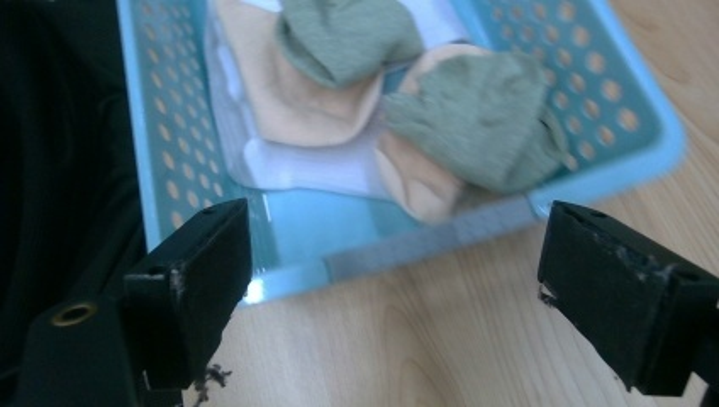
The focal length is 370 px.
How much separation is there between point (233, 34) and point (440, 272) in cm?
18.6

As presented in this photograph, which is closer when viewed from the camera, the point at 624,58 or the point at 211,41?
the point at 624,58

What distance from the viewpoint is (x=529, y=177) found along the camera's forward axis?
0.588ft

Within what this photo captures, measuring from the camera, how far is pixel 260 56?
22.0 centimetres

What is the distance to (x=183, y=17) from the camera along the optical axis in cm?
24.3

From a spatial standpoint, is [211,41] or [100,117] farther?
[100,117]

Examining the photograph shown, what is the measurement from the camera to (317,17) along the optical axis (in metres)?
0.201

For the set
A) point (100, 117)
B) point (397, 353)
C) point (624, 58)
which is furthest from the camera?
point (100, 117)

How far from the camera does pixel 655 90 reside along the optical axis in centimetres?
14.5

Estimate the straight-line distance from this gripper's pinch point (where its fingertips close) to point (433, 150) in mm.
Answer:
91

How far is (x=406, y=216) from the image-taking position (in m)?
0.221

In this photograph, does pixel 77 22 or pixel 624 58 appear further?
pixel 77 22

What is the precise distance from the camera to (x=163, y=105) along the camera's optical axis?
179 millimetres

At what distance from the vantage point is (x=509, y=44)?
22.7cm

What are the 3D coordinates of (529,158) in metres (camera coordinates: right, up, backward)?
(0.085, 0.022, -0.182)

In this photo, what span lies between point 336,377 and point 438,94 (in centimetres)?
16.7

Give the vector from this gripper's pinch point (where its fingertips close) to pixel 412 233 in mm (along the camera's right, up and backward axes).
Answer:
(11, -5, -24)

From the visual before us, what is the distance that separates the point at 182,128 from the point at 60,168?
124 mm

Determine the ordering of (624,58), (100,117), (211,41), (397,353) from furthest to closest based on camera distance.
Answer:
(100,117), (211,41), (397,353), (624,58)

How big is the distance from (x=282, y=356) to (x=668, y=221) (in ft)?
0.770

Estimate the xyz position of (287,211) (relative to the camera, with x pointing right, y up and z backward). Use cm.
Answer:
(-4.4, -0.5, -22.7)

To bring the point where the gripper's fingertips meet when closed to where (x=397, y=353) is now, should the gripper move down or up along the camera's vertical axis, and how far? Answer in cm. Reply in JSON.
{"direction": "down", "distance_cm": 7.7}

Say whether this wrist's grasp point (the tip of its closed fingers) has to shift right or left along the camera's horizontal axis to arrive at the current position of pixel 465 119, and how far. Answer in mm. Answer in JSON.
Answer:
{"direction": "right", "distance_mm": 47}

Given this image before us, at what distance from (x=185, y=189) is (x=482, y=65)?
17.2cm

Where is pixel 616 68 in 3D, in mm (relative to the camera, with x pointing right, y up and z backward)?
(109, 57, -155)

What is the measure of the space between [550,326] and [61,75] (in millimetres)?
370

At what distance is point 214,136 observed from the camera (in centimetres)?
23.1
